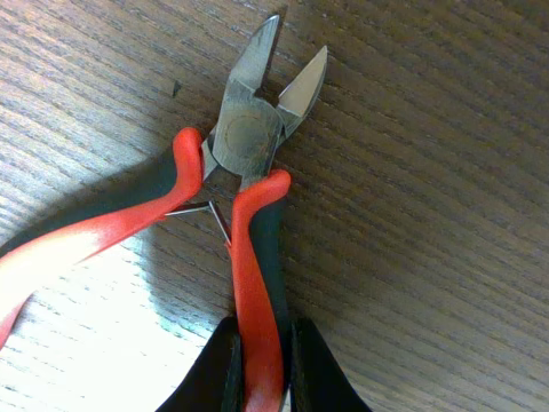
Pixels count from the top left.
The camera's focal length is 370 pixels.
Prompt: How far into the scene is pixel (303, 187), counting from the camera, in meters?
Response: Somewhere near 0.087 meters.

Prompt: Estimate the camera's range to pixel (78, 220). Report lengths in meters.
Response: The camera is 0.083 meters from pixel (78, 220).

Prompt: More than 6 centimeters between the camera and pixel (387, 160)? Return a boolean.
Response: True

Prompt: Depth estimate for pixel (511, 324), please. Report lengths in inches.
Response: Close to 3.9 inches.

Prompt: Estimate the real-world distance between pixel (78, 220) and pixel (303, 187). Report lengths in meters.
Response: Approximately 0.052 meters.

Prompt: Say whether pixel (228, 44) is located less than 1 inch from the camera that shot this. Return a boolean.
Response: False

